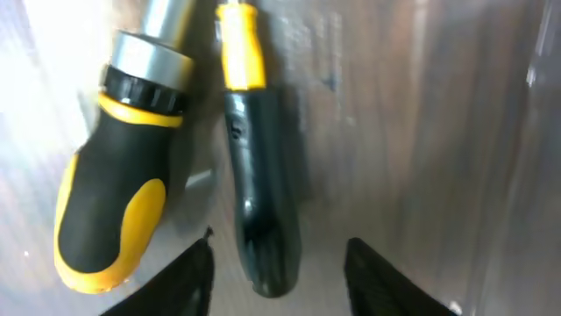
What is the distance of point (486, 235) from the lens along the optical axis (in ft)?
0.392

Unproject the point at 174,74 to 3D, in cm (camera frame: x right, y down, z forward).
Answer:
(-3.0, -2.4, 8.2)

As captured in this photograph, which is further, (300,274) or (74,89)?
(300,274)

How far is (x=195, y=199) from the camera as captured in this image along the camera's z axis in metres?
0.116

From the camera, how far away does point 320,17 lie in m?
0.093

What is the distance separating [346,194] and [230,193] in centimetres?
4.6

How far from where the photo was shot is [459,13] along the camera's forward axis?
91 millimetres

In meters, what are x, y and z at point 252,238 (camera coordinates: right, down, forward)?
(-0.009, 0.028, 0.096)

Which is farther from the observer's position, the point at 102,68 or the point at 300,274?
the point at 300,274

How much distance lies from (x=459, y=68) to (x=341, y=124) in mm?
44

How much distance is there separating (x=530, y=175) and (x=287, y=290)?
0.105 metres

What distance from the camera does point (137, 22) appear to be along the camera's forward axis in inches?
3.67

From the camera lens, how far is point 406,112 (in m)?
0.103

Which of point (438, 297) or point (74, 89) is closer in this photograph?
point (74, 89)

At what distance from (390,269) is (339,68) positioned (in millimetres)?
65

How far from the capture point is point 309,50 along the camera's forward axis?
0.096 metres

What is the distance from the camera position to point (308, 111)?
0.338 ft
